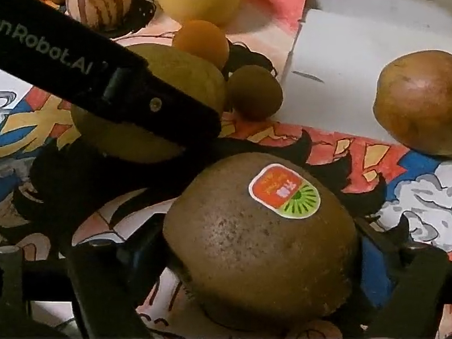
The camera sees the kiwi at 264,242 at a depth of 10.7 cm.
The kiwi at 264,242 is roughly 4.9 cm across.
